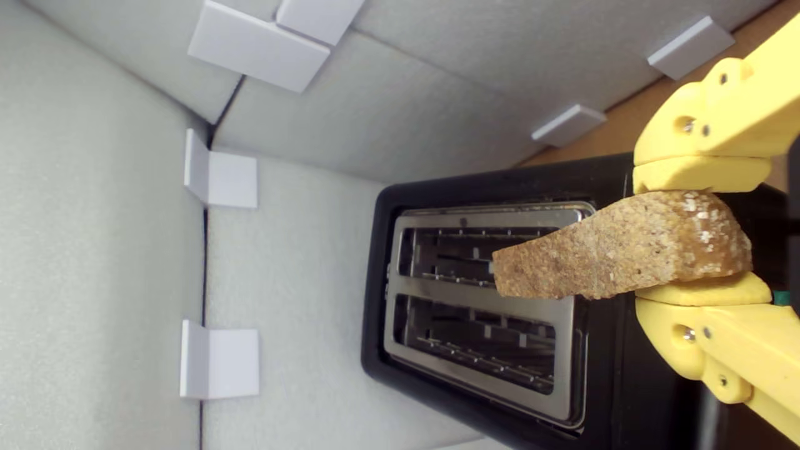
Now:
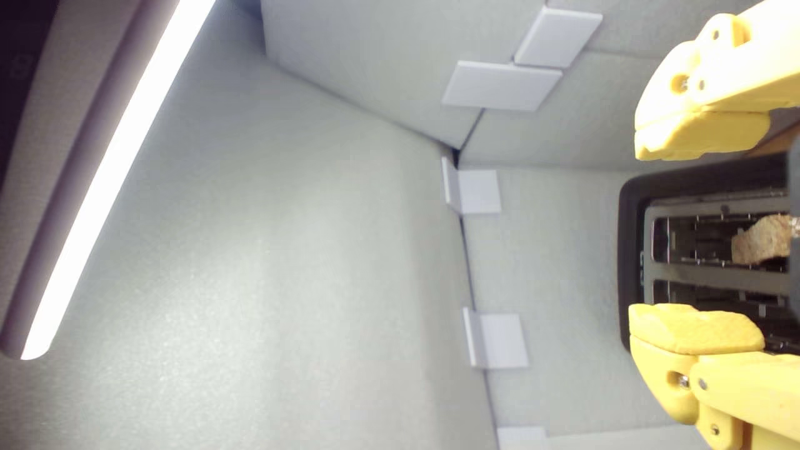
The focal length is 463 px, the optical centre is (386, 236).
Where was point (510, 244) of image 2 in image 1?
[262, 245]
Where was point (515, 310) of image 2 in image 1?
[256, 323]
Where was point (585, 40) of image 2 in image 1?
[353, 17]
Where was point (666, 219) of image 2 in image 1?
[413, 230]
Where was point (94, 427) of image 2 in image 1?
out of view
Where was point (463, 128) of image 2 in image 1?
[218, 96]
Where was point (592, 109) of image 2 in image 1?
[361, 108]
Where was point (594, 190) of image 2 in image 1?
[359, 199]
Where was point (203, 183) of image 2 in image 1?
out of view
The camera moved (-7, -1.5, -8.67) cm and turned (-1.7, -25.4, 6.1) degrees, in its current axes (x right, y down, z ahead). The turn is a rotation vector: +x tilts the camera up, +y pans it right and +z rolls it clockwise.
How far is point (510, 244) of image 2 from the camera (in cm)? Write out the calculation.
In image 1: (262, 245)
Lens distortion: small
With the camera's turn undone = (262, 245) rotated by (1.7, 25.4, -6.1) degrees = (472, 233)
Shift in x = 472 − 510 = -38 px
Pixels from centre = 472 − 386 = 86 px
Depth = (focal length × move right − pixels from centre × move ahead) / shift = (463 × (-7) − 86 × (-8.67)) / (-38) = (-3241 − (-745.62)) / (-38) = -2495.38 / (-38) = 65.7 cm
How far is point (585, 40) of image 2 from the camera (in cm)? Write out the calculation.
In image 1: (353, 17)
Lens distortion: small
With the camera's turn undone = (353, 17) rotated by (1.7, 25.4, -6.1) degrees = (541, -20)
Shift in y = -20 − 40 = -60 px
Pixels from centre = -20 − 236 = -256 px
Depth = (focal length × move down − pixels from centre × move ahead) / shift = (463 × (-1.5) − (-256) × (-8.67)) / (-60) = (-694.5 − 2219.52) / (-60) = -2914.02 / (-60) = 48.6 cm
